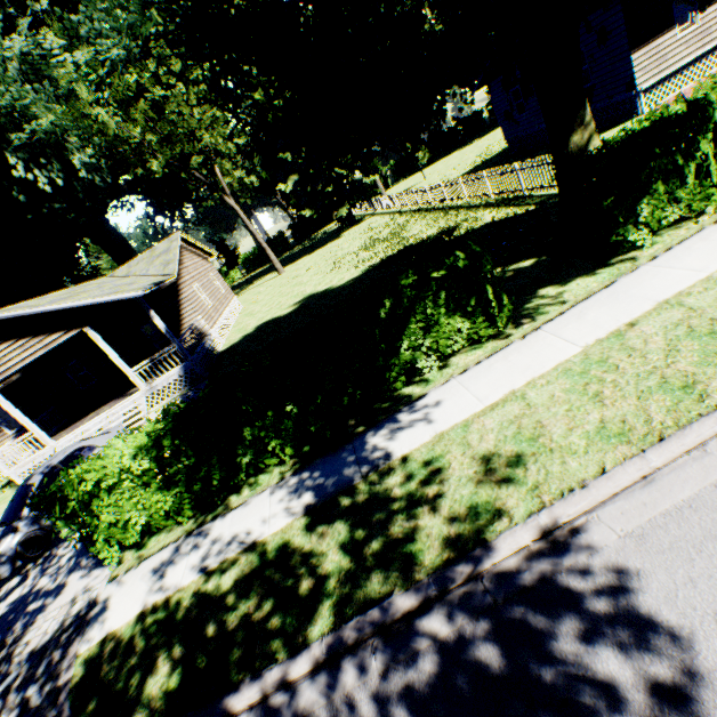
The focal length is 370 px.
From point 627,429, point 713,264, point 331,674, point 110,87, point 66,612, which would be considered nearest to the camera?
point 331,674

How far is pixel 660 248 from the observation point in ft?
22.4

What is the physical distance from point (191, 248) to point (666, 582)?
28945 millimetres

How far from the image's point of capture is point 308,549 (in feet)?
17.0

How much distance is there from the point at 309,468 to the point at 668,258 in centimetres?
742

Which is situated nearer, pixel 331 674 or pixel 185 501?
pixel 331 674

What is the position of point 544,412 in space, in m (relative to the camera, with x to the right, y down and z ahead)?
(2.55, 0.74, 5.05)

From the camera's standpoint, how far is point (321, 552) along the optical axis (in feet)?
16.5

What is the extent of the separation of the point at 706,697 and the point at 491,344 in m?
5.43

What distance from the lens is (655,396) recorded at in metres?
4.39

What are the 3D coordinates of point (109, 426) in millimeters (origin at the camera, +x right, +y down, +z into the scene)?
(-11039, 2996, 16126)

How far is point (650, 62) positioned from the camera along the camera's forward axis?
15098mm

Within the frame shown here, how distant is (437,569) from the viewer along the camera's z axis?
4.02 metres

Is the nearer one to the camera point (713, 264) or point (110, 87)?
point (713, 264)

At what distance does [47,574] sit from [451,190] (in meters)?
22.7

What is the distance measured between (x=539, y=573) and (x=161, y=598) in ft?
18.8

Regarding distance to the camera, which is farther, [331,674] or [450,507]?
[450,507]

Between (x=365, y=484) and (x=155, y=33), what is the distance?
34890 mm

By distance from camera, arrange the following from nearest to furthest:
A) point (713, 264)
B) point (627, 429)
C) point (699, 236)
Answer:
point (627, 429), point (713, 264), point (699, 236)

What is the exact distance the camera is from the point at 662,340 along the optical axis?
503 cm

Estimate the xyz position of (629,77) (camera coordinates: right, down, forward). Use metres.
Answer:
(11.40, -11.84, 15.35)

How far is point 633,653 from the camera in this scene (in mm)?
2837

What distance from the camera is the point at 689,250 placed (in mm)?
6366
